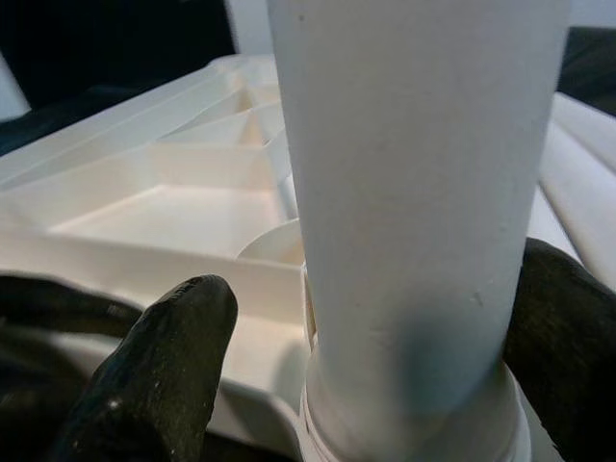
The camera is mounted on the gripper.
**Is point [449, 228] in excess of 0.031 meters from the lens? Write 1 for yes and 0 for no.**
1

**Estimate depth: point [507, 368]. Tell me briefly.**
From where the picture was taken, point [507, 368] is about 0.080 meters away.

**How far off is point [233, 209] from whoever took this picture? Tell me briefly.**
Along the camera's viewing axis, point [233, 209] is 0.260 meters out.

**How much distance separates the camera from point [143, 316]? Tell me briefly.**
The distance from the camera to point [143, 316] is 0.074 meters.

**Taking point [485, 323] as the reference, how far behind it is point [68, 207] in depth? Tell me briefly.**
Point [68, 207] is more remote from the camera than point [485, 323] by 0.178 meters.

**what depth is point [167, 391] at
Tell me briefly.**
Along the camera's viewing axis, point [167, 391] is 0.063 meters out.

